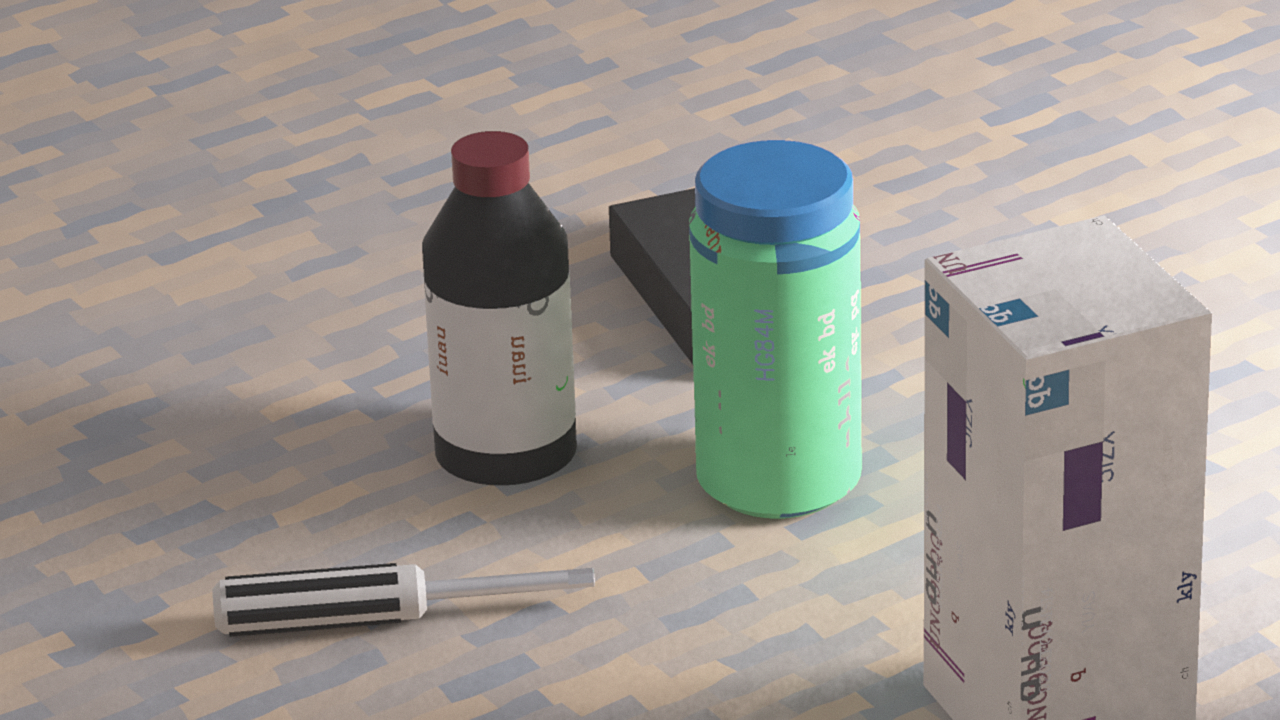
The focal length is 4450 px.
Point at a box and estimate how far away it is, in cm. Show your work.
Pixel: (1063, 479)
Opposite edges: (924, 467), (1205, 467)
Span in pixels = 1205 - 924 = 281 px
True span ≈ 10.4 cm
Depth = focal length * true span / span in pixels = 4450 * 10.4 / 281 = 164.7 cm
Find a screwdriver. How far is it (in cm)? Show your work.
Pixel: (358, 596)
Opposite edges: (213, 607), (594, 577)
Span in pixels = sqrt((594 - 213)^2 + (607 - 577)^2) = 382 px
True span ≈ 14.3 cm
Depth = focal length * true span / span in pixels = 4450 * 14.3 / 382 = 166.6 cm
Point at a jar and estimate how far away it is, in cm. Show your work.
Pixel: (776, 328)
Opposite edges: (773, 140), (777, 518)
Span in pixels = sqrt((777 - 773)^2 + (518 - 140)^2) = 378 px
True span ≈ 14.7 cm
Depth = focal length * true span / span in pixels = 4450 * 14.7 / 378 = 173.1 cm
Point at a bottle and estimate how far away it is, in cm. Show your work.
Pixel: (499, 320)
Opposite edges: (488, 131), (508, 484)
Span in pixels = sqrt((508 - 488)^2 + (484 - 131)^2) = 354 px
True span ≈ 14.3 cm
Depth = focal length * true span / span in pixels = 4450 * 14.3 / 354 = 179.8 cm
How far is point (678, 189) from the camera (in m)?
1.969
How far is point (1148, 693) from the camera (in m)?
1.574
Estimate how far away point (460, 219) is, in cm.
171.8
